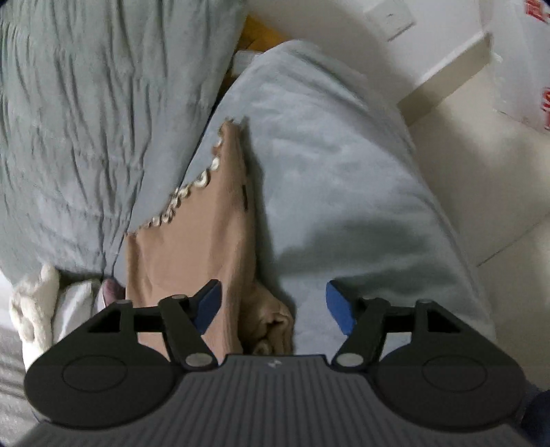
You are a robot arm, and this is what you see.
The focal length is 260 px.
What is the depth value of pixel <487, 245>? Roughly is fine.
~39 cm
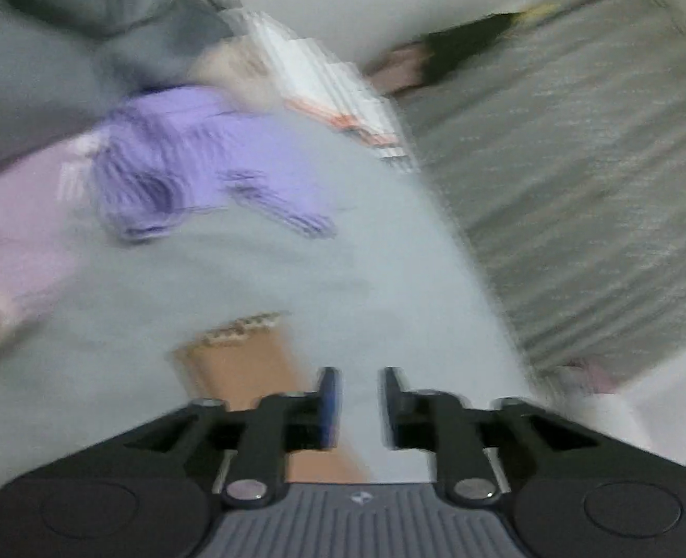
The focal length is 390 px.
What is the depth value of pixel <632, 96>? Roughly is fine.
~170 cm
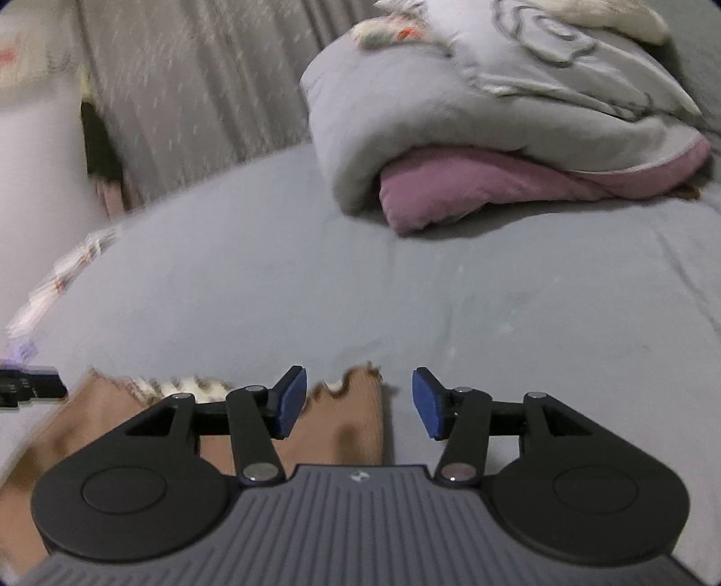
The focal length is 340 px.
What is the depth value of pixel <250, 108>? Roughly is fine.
~193 cm
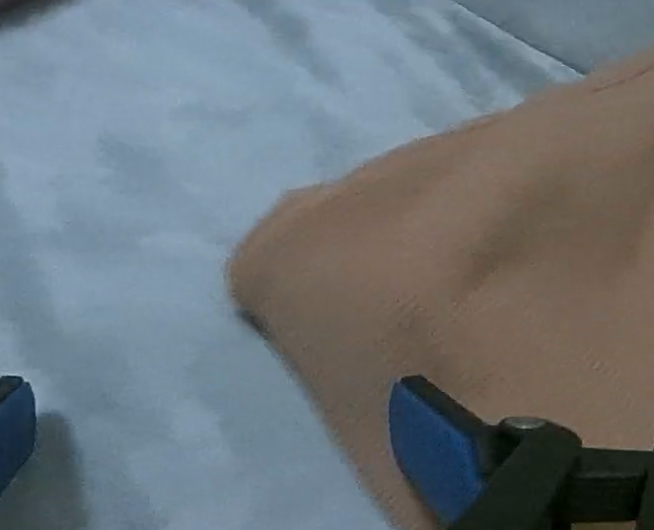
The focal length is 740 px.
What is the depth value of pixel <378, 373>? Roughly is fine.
~16 cm
